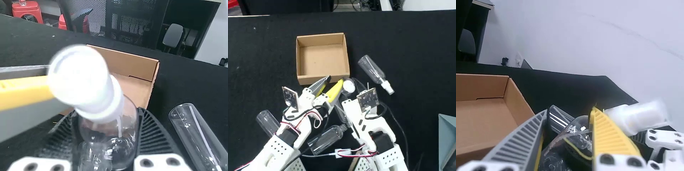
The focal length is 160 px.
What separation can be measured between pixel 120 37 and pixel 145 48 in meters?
0.26

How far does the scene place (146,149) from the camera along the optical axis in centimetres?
8.6

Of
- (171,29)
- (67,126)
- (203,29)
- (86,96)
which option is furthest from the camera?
(203,29)

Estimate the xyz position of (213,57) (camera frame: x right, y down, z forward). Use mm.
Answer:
(798, -203, 1279)

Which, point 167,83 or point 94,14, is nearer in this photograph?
point 167,83

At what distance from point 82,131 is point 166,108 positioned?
0.655 ft

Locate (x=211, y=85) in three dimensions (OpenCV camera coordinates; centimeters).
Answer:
(19.4, 0.5, 31.6)

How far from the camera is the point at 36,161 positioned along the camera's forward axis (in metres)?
0.07

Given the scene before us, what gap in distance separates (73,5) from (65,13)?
6.7cm

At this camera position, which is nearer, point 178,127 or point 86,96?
point 86,96

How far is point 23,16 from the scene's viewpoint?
5.396 ft

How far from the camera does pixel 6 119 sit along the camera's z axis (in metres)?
0.07

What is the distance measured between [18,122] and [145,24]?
1.896 feet

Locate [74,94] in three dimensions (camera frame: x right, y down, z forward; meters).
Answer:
(-0.015, 0.004, 0.065)

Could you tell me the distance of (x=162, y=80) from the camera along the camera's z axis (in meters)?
0.33

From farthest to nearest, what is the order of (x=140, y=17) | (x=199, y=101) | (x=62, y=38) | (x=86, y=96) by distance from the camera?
(x=140, y=17) > (x=62, y=38) > (x=199, y=101) > (x=86, y=96)

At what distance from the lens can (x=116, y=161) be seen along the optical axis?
10.6cm

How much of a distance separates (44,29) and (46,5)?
193.9cm

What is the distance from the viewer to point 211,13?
117.1 centimetres

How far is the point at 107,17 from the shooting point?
0.62m

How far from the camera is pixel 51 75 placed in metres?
0.07

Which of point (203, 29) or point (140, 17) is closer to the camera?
point (140, 17)

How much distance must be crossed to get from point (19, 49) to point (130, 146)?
0.41m
